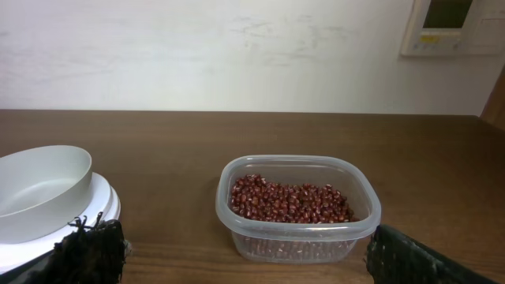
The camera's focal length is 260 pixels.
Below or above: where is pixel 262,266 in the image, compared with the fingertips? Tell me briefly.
Pixel 262,266 appears below the fingertips in the image.
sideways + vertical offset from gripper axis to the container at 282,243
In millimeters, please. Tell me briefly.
Move the gripper 30mm right and 116mm down.
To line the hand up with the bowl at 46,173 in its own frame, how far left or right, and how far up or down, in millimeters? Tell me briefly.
The gripper should go 251mm left and 93mm down.
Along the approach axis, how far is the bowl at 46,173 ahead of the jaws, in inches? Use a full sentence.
To be level with the bowl at 46,173, the gripper must still advance 7.6in.
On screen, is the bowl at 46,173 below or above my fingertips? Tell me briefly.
The bowl at 46,173 appears above the fingertips in the photo.
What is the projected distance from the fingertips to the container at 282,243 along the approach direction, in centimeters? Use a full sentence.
Counting only the direction the gripper points, the container at 282,243 is ahead of the jaw tips by 10.7cm.
